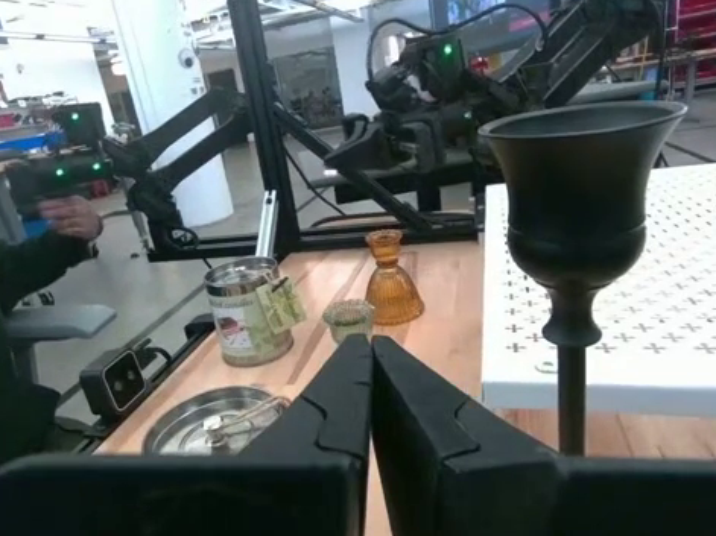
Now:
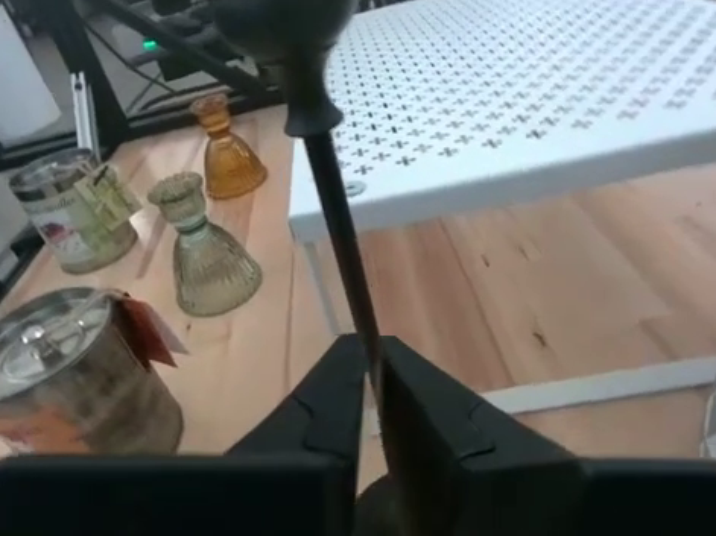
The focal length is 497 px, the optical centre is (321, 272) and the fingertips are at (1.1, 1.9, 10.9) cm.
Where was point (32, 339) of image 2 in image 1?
[211, 428]
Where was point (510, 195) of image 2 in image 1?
out of view
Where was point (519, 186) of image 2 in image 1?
out of view
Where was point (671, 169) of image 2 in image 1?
out of view
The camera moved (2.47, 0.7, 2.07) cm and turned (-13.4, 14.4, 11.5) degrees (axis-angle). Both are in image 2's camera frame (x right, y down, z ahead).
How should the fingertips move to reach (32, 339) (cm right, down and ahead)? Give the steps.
Match in image 1: (211, 428)
Lens distortion: small
Without the rotation = (211, 428) rotated by (13.4, -14.4, -11.5) degrees = (103, 347)
Parallax in x = 103 - 32 = 71 px
Pixels from centre = 103 - 321 = -218 px
Depth = (focal length · move right - pixels from centre · move ahead) / parallax = (497 · 2.47 - (-218) · 2.07) / 71 = (1227.59 - (-451.26)) / 71 = 1678.85 / 71 = 23.6 cm
Right of the camera = (x - centre x) · depth / focal length = (32 - 321) · 23.6 / 497 = -13.7 cm
Down from the camera = (y - centre y) · depth / focal length = (339 - 272) · 23.6 / 497 = 3.2 cm
From the fingertips = (right, down, depth) - fingertips = (-13.7, 3.2, 23.6) - (1.1, 1.9, 10.9) = (-14.8, 1.3, 12.7) cm
Between the fingers? no
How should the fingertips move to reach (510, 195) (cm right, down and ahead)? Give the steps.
Match in image 1: out of view, so can't triangulate
Estimated depth ≈ 16.8 cm
Right of the camera = (x - centre x) · depth / focal length = (510 - 321) · 16.8 / 497 = 6.4 cm
Down from the camera = (y - centre y) · depth / focal length = (195 - 272) · 16.8 / 497 = -2.6 cm
From the fingertips = (right, down, depth) - fingertips = (6.4, -2.6, 16.8) - (1.1, 1.9, 10.9) = (5.3, -4.5, 5.9) cm
Between the fingers? no
